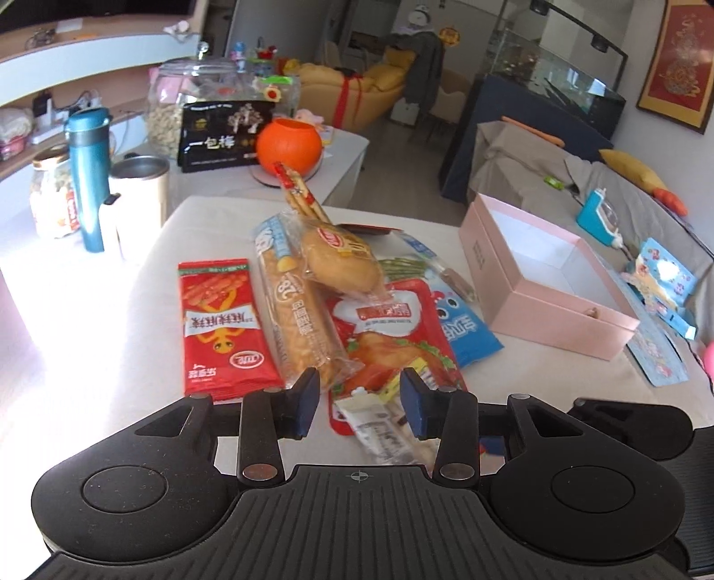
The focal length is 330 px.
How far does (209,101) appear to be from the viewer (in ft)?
1.987

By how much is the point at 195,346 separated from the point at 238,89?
2.463 ft

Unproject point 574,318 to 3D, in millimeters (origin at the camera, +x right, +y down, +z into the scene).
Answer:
(224, 24, 294)

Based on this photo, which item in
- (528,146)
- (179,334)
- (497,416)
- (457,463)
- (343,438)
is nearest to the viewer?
(457,463)

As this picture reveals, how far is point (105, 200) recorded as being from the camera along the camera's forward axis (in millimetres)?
313

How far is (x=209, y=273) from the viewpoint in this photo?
261mm

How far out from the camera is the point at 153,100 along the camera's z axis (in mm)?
600

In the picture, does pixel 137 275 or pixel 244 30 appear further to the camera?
pixel 244 30

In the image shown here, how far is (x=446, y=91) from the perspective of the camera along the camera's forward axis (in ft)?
8.704

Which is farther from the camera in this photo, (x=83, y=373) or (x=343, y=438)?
(x=83, y=373)

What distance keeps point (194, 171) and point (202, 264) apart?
0.539 metres

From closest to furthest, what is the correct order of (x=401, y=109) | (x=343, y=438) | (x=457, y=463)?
(x=457, y=463), (x=343, y=438), (x=401, y=109)

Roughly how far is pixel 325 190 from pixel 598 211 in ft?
3.254

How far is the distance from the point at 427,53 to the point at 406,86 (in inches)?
9.95

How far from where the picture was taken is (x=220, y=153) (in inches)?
27.25

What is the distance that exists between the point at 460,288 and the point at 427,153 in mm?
3035

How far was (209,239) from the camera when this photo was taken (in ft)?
1.017

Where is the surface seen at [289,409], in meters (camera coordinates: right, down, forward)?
(-0.021, 0.034, 0.094)

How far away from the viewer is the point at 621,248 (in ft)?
3.438

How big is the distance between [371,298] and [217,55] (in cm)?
294.1

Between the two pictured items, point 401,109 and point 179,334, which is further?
point 401,109

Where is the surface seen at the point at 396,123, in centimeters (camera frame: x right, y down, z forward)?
(47.3, -214.3, 378.9)

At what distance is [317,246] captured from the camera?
0.826 ft
